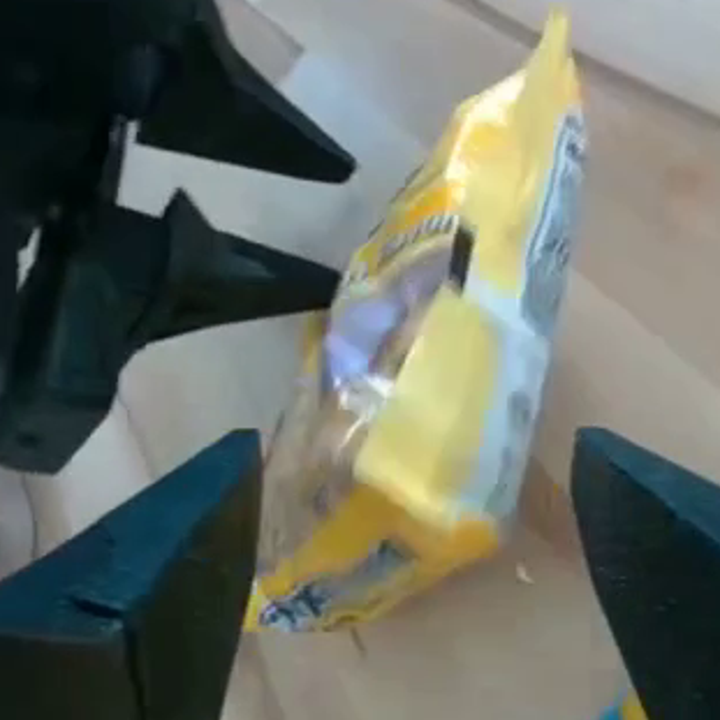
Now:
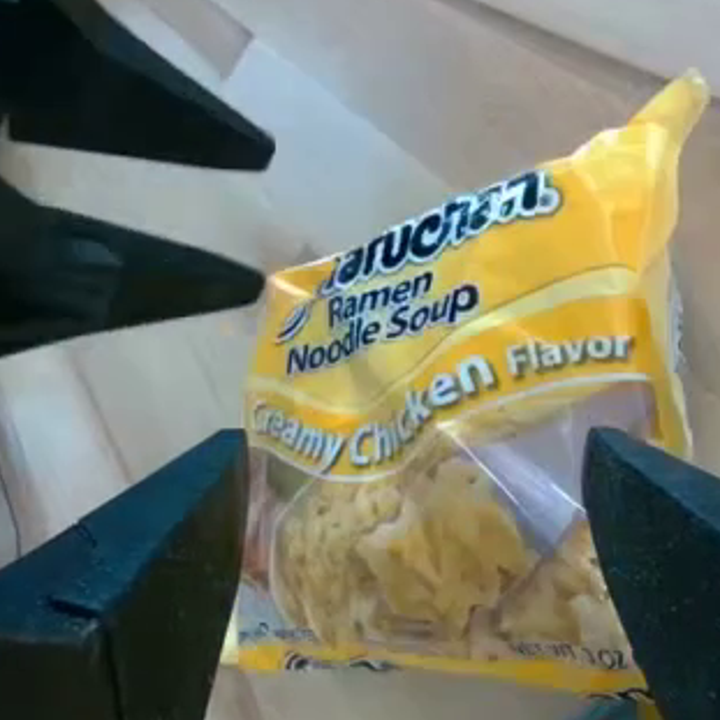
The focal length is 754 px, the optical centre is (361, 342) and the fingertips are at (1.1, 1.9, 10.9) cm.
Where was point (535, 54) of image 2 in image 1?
[590, 85]
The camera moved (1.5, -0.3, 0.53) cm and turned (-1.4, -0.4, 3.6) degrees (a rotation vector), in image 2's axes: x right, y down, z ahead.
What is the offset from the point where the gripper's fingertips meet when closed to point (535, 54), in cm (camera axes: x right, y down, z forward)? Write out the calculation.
In image 1: (590, 85)
Lens distortion: small
Corrected for the turn = (590, 85) rotated by (1.4, 0.4, -3.6) degrees = (580, 49)
Disparity in x = 580 - 535 = 45 px
Pixels from centre = 580 - 361 = 219 px
Depth = (focal length * move right - pixels from centre * move ahead) / disparity = (754 * 1.5 - 219 * 0.53) / 45 = (1131 - 116.07) / 45 = 1014.93 / 45 = 22.6 cm
Right of the camera = (x - centre x) * depth / focal length = (535 - 361) * 22.6 / 754 = 5.2 cm
Down from the camera = (y - centre y) * depth / focal length = (54 - 342) * 22.6 / 754 = -8.6 cm
Offset = (right, down, depth) - fingertips = (5.2, -8.6, 22.6) - (1.1, 1.9, 10.9) = (4.1, -10.5, 11.7) cm
If I closed now, would that point be between the fingertips? no
